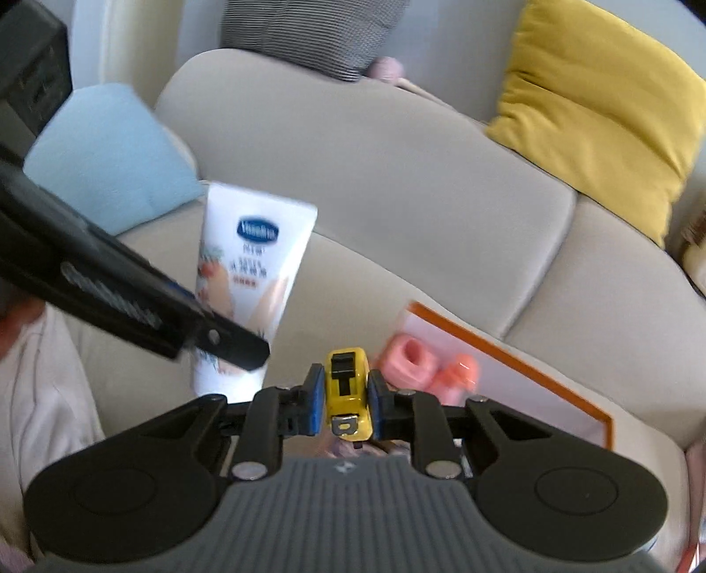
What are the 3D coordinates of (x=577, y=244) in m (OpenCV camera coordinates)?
(0.391, -0.090, 0.450)

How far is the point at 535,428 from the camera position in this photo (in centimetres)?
6.7

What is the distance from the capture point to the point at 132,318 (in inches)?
4.15

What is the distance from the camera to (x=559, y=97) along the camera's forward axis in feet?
1.320

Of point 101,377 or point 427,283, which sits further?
point 427,283

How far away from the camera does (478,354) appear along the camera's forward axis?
0.336 m

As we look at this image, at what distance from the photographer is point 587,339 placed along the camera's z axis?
47.2cm

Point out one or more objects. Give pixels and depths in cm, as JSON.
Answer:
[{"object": "small yellow toy car", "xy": [347, 392], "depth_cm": 12.2}]

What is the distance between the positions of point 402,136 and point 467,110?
19.4 cm

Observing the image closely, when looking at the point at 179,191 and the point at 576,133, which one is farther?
the point at 179,191

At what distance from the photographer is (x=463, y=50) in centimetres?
50.0

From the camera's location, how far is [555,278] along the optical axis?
18.82 inches

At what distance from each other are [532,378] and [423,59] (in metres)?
0.647

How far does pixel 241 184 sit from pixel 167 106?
1.287 feet

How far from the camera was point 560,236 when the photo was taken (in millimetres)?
462

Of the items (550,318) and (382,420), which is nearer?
(382,420)

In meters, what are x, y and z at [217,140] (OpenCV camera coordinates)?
(-0.298, -0.364, 0.651)

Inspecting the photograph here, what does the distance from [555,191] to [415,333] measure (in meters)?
0.367
